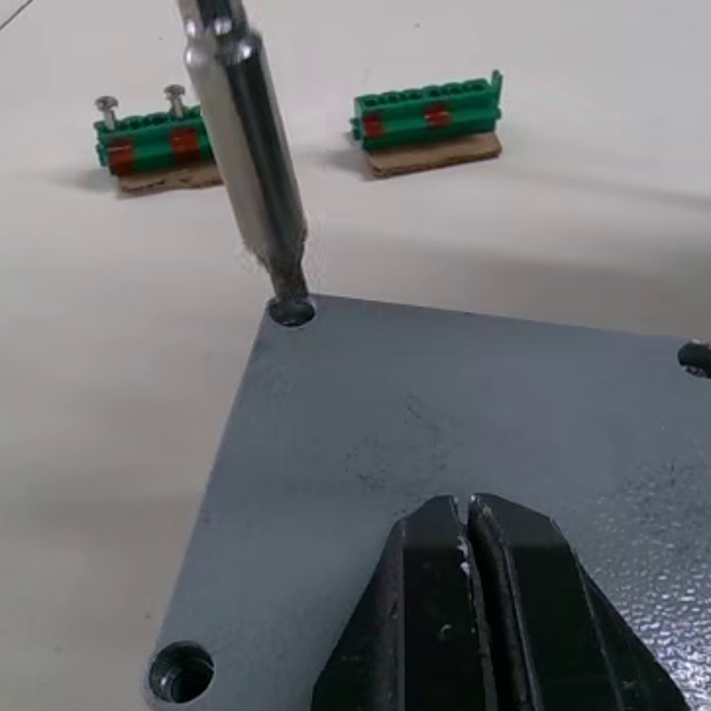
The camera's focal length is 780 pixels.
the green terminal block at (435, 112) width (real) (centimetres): 1.6
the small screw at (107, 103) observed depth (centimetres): 22.7
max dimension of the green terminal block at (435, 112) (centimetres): 4.8
